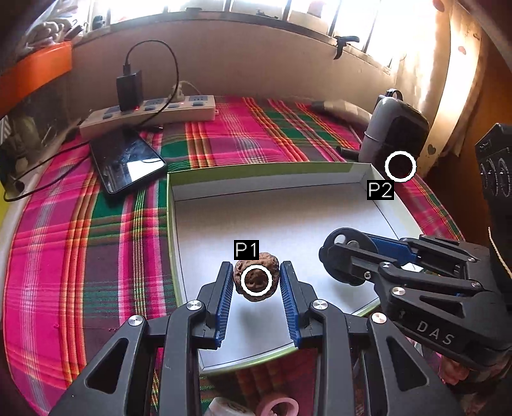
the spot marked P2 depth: 25.3 cm
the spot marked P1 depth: 10.8 cm
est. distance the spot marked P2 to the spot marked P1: 30.2 cm
